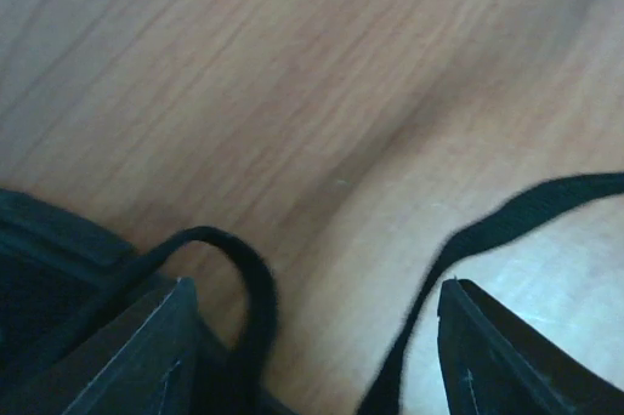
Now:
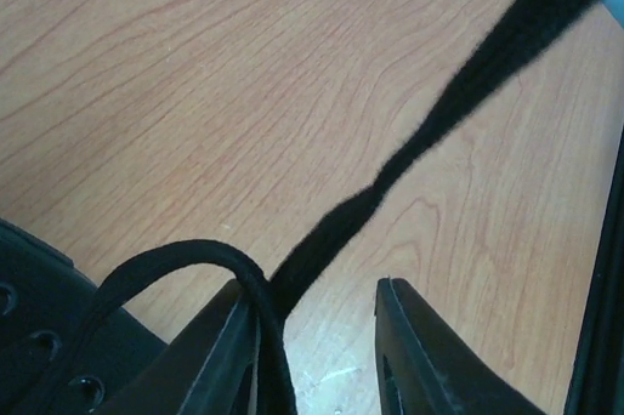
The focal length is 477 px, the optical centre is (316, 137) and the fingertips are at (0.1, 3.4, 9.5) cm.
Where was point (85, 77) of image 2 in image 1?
out of view
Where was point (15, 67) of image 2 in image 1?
[50, 2]
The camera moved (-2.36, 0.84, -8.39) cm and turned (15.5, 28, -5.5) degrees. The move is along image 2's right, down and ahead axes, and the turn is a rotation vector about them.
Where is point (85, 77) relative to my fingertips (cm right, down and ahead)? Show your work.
In image 1: out of view, so can't triangulate
Depth by eye ≈ 19.4 cm
Right of the camera = (x - centre x) * depth / focal length = (85 - 316) * 19.4 / 477 = -9.4 cm
Down from the camera = (y - centre y) * depth / focal length = (77 - 137) * 19.4 / 477 = -2.4 cm
From the fingertips = (right, down, depth) - fingertips = (-9.4, -2.4, 19.4) - (0.1, 3.4, 9.5) = (-9.5, -5.8, 9.9) cm
Between the fingers? no
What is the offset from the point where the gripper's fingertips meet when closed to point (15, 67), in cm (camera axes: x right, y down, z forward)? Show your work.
In image 1: (50, 2)
Lens distortion: small
Corrected for the turn = (50, 2) rotated by (-15.5, -28, 5.5) degrees = (-360, 49)
Parallax in x = -360 - 15 = -375 px
Pixels from centre = -360 - 316 = -676 px
Depth = (focal length * move right - pixels from centre * move ahead) / parallax = (477 * (-2.36) - (-676) * (-8.39)) / (-375) = (-1125.72 - 5671.64) / (-375) = -6797.36 / (-375) = 18.1 cm
Right of the camera ≈ -11.6 cm
Down from the camera ≈ -2.7 cm
From the fingertips = (right, down, depth) - fingertips = (-11.6, -2.7, 18.1) - (0.1, 3.4, 9.5) = (-11.7, -6.1, 8.6) cm
Between the fingers? no
